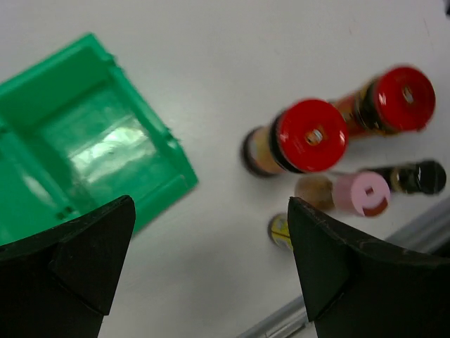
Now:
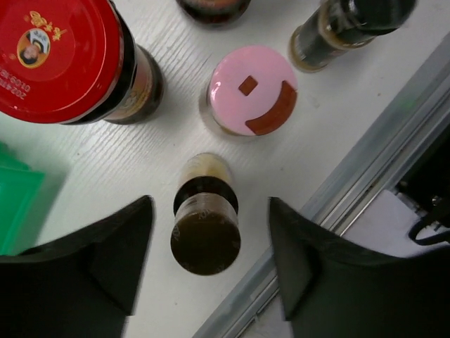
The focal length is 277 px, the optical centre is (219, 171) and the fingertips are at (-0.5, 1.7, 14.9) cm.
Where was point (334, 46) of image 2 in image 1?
[396, 189]
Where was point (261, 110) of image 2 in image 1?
[371, 205]
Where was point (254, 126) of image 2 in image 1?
[365, 211]
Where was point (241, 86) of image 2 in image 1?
[366, 189]
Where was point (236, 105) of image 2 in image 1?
[361, 196]
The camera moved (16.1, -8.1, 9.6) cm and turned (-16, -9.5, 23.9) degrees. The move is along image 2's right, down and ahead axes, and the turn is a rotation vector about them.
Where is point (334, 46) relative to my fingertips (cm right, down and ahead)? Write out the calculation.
Match in image 1: (396, 189)
Lens distortion: small
Corrected for the turn = (396, 189) rotated by (16, 9.5, -23.9) degrees = (455, 9)
Shift in x = 455 - 334 = 121 px
Pixels from centre = 455 - 219 = 236 px
Depth = (focal length * move right - pixels from centre * move ahead) / shift = (277 * 16.1 - 236 * 9.6) / 121 = (4459.7 - 2265.6) / 121 = 2194.1 / 121 = 18.1 cm
Right of the camera ~ 7.6 cm
Down from the camera ~ -8.3 cm
Offset = (right, down, depth) - fingertips = (7.6, -8.3, 18.1) - (-0.5, 1.7, 14.9) = (8.1, -10.0, 3.2) cm
Between the fingers? no
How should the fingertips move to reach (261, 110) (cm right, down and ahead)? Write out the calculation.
Match in image 1: (371, 205)
Lens distortion: small
Corrected for the turn = (371, 205) rotated by (16, 9.5, -23.9) degrees = (428, 42)
Shift in x = 428 - 261 = 167 px
Pixels from centre = 428 - 219 = 209 px
Depth = (focal length * move right - pixels from centre * move ahead) / shift = (277 * 16.1 - 209 * 9.6) / 167 = (4459.7 - 2006.4) / 167 = 2453.3 / 167 = 14.7 cm
Right of the camera = (x - centre x) * depth / focal length = (261 - 219) * 14.7 / 277 = 2.2 cm
Down from the camera = (y - centre y) * depth / focal length = (110 - 171) * 14.7 / 277 = -3.2 cm
Offset = (right, down, depth) - fingertips = (2.2, -3.2, 14.7) - (-0.5, 1.7, 14.9) = (2.7, -4.9, -0.2) cm
Between the fingers? no
